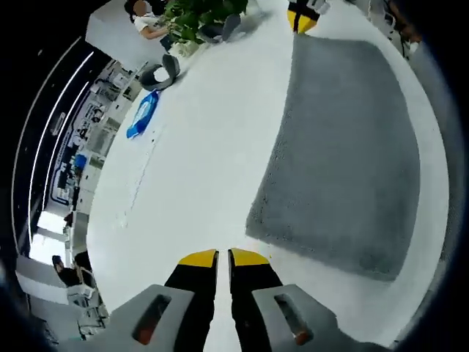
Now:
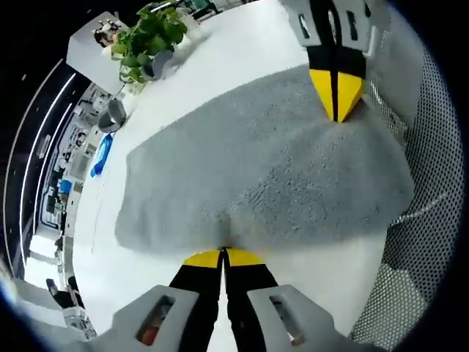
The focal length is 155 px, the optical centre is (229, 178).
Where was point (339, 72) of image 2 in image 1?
moved
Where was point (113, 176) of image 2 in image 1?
[175, 127]
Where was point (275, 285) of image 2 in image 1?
on the gripper
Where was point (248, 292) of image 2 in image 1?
on the gripper
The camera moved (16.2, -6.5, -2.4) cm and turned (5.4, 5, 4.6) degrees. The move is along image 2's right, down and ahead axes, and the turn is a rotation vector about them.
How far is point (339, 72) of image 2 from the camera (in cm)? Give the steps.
Match in image 1: it moved, so can't triangulate
Depth by eye ≈ 7.7 cm
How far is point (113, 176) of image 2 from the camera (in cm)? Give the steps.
Match in image 1: (175, 127)
Lens distortion: too large to triangulate
Depth by eye ≈ 33.5 cm
